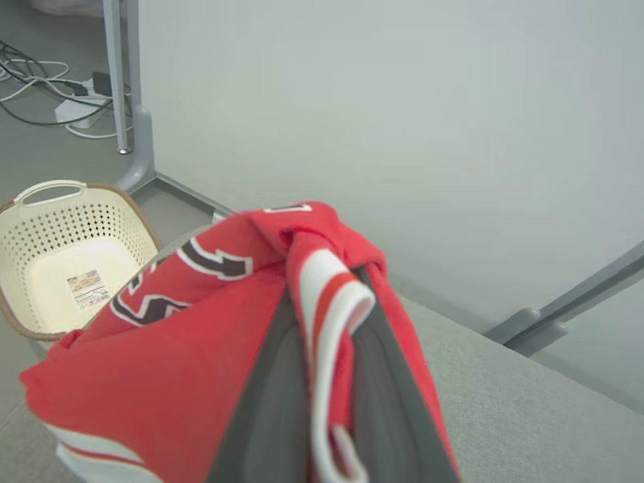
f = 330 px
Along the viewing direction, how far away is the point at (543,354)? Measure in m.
about 0.757 meters
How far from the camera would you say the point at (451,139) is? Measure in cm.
about 52.6 centimeters
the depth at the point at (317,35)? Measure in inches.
about 19.8 inches
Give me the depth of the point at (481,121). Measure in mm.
about 491 millimeters
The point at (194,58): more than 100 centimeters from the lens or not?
no
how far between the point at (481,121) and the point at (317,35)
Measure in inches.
about 11.4 inches
